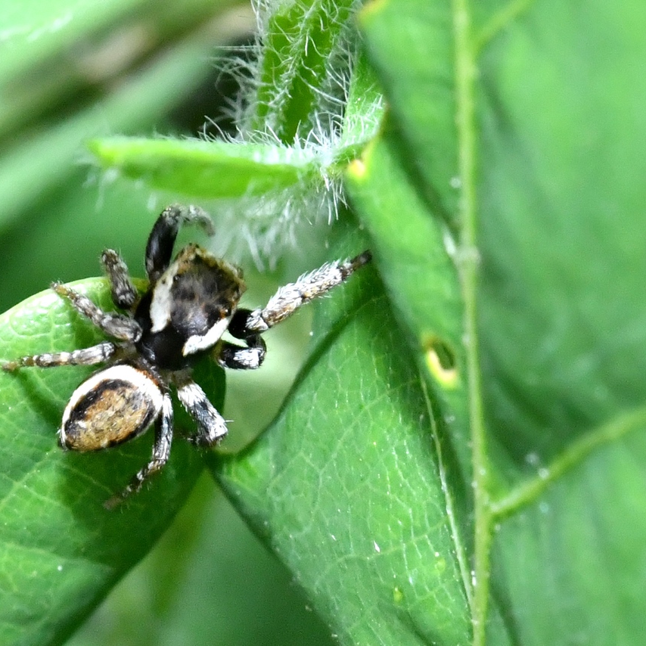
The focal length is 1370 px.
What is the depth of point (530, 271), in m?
0.026
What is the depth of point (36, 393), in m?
0.033
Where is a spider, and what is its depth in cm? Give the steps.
Pixel: (167, 341)
Edge pixels: (60, 437), (368, 254)
Span in the image = sqrt((368 - 60)^2 + (437 - 254)^2) = 358 px
Real span: about 1.1 cm
Distance = focal length * real span / span in the image = 1370 * 1.1 / 358 = 4.2 cm
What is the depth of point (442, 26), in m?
0.026
